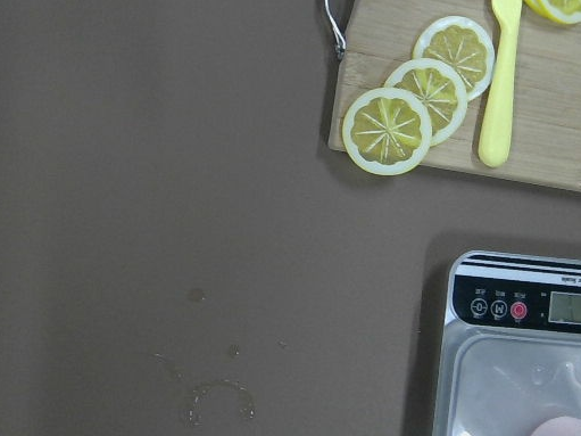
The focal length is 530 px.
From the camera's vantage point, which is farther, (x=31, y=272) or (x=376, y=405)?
(x=376, y=405)

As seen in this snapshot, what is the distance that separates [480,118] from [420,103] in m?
0.048

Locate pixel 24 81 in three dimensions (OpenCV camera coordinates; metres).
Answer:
(-0.172, -0.088, 0.338)

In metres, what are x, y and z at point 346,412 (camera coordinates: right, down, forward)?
(0.039, 0.137, 0.378)

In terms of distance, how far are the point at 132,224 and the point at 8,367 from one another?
122 mm

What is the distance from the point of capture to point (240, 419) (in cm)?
36.8

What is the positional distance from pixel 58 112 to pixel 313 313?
0.217 metres

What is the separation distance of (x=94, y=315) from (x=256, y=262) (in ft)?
0.369

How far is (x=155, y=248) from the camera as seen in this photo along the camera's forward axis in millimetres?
355

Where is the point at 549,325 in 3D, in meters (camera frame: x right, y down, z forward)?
(0.180, 0.074, 0.371)

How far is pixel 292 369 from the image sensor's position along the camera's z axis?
1.218ft

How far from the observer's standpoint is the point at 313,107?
14.31 inches

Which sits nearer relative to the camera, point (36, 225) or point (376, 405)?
point (36, 225)

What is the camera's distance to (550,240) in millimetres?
392

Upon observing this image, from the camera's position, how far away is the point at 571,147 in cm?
37.4

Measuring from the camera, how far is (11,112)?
0.338 m

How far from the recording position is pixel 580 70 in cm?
37.1

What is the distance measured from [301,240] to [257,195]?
0.145 ft

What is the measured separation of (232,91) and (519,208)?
0.223 meters

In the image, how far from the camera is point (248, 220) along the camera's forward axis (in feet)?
1.187

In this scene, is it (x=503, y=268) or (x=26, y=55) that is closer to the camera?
(x=26, y=55)
